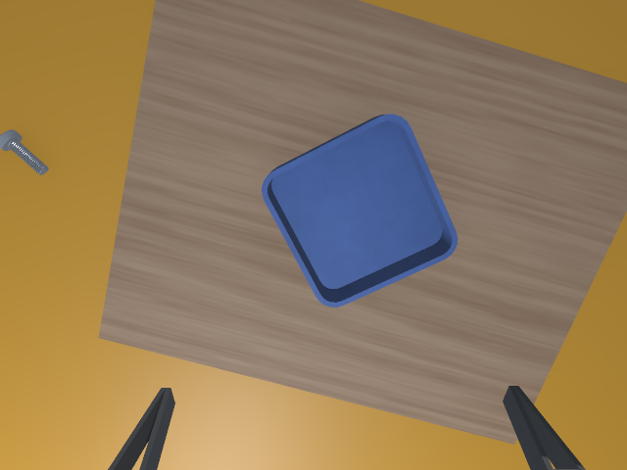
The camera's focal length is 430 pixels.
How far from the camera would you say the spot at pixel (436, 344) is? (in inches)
Approx. 13.4 in
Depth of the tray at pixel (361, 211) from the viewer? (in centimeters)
Approx. 31.1 cm
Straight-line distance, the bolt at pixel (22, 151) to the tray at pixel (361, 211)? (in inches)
Approx. 9.4 in
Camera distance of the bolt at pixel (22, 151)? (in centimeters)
Approx. 29.9 cm
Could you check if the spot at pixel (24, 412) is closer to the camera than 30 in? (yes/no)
Yes
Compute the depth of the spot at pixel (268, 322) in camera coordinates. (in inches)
Approx. 13.3 in
